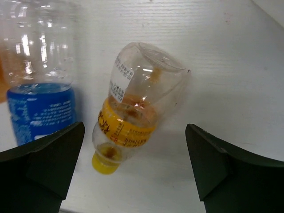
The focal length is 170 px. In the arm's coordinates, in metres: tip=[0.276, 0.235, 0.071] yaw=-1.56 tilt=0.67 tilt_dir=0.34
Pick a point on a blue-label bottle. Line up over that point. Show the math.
Blue-label bottle: at (37, 84)
Where the gripper would land: (135, 127)
Error right in the picture ≈ -0.116 m
Error up in the picture ≈ 0.031 m
Picture right, in the arm's axes = (cos(yaw), sin(yaw)) = (cos(-1.56), sin(-1.56)) = (0.011, -1.000)
Picture up, in the arm's axes = (-sin(yaw), cos(yaw)) = (1.000, 0.011)
Move = error right × picture right + error up × picture up = -0.116 × (0.011, -1.000) + 0.031 × (1.000, 0.011) = (0.030, 0.116) m
Goal = tip + move = (0.276, 0.235) + (0.030, 0.116) = (0.306, 0.351) m
Length of the move = √(0.030² + 0.116²) = 0.120 m
Lined up before moving (within 0.02 m)? 0.120 ≥ 0.02, so no
